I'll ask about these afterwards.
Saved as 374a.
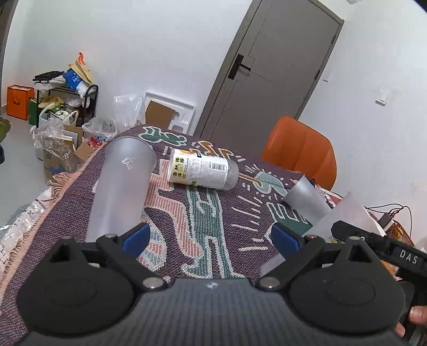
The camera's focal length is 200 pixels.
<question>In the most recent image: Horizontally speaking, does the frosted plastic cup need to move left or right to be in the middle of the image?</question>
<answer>right</answer>
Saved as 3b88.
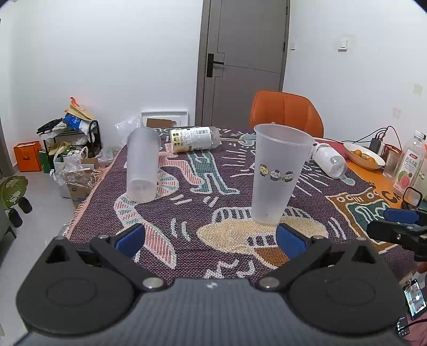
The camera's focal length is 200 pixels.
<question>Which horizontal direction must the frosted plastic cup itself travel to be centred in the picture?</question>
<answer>left</answer>
